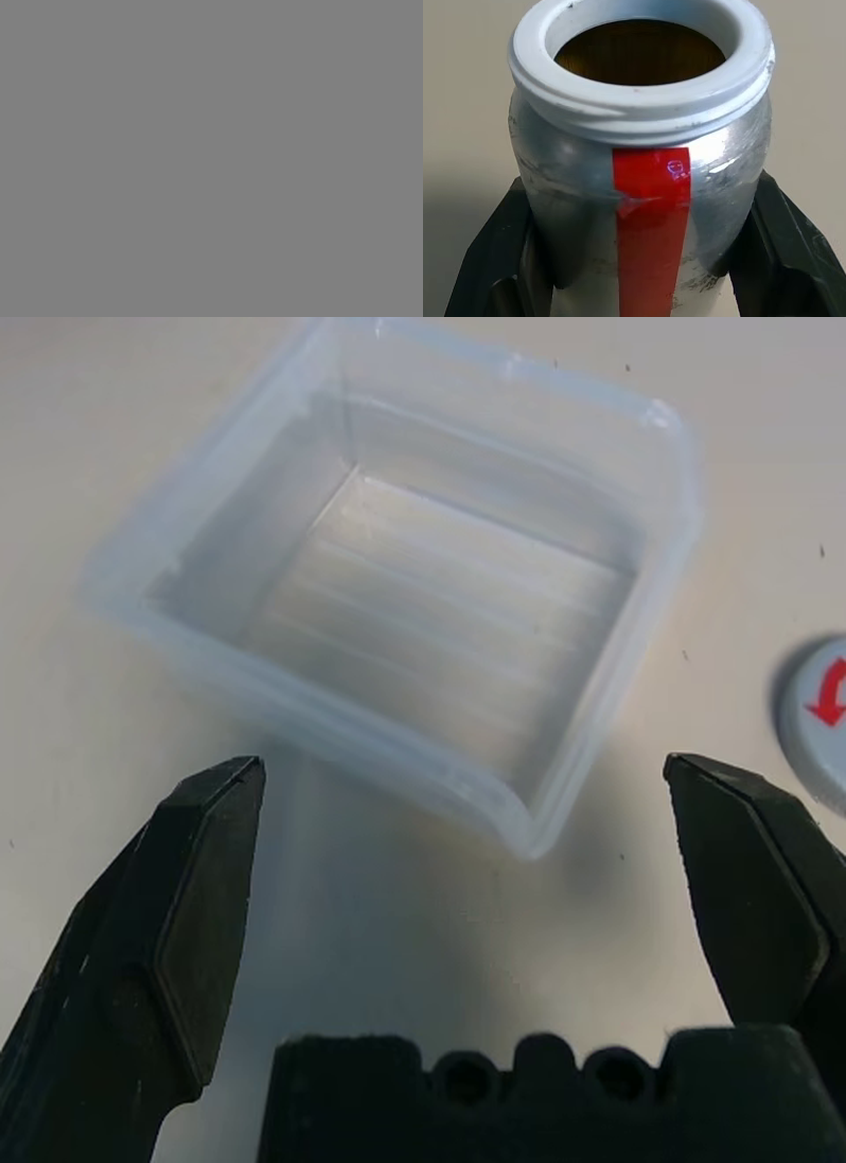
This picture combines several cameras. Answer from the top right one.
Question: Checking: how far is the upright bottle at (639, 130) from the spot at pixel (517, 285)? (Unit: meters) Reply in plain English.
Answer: 0.037m or so.

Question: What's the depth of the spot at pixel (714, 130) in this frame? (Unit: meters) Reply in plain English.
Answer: The depth is 0.068m.

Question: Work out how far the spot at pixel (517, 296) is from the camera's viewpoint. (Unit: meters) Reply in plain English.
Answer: Maybe 0.077m.

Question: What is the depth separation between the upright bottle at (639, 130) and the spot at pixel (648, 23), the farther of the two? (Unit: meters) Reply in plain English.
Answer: 0.025m.

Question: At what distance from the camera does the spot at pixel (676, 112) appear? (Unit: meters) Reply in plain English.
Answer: That's 0.063m.

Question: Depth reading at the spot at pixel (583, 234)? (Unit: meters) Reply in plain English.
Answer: About 0.077m from the camera.

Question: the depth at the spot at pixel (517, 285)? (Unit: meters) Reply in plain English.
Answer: Around 0.075m.

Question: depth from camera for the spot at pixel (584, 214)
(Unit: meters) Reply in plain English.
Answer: That's 0.073m.

